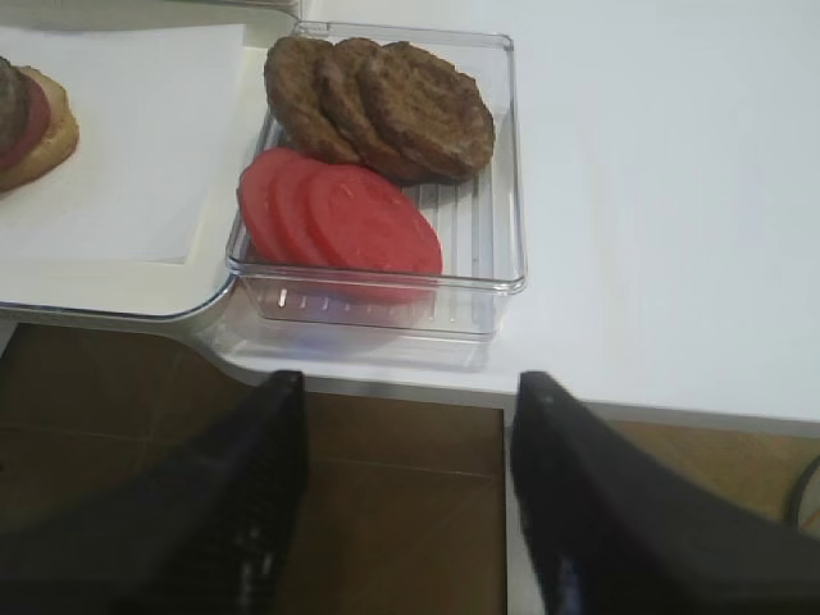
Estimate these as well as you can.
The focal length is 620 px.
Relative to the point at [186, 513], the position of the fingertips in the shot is higher.
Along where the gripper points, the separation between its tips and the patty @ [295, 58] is 25.0 cm.
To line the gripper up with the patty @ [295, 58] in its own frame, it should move 6.1 cm left and 5.9 cm up.
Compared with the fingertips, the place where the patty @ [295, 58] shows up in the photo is higher.
